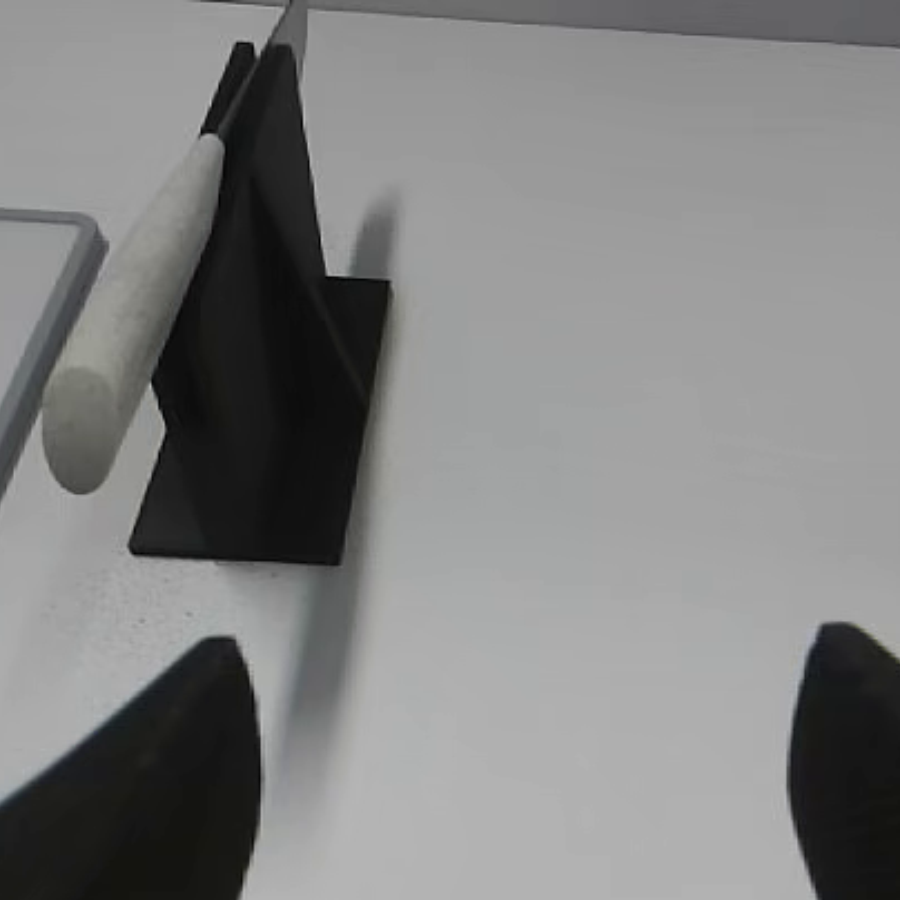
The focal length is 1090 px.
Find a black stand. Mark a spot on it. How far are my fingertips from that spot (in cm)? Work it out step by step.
Where the fingertips would meet: at (533, 723), depth ≈ 12.1 cm
Black stand: at (263, 377), depth ≈ 39.0 cm
Forward = object depth - fingertip depth = 39.0 - 12.1 = 26.9 cm
Right of the fingertips ≈ -9.8 cm
Down from the fingertips ≈ -6.7 cm
Total distance = √(forward² + right² + down²) = √(26.9² + (-9.8)² + (-6.7)²) = 29.4 cm
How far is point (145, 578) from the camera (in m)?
0.402
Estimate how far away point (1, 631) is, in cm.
38.6
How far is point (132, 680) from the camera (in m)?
0.377
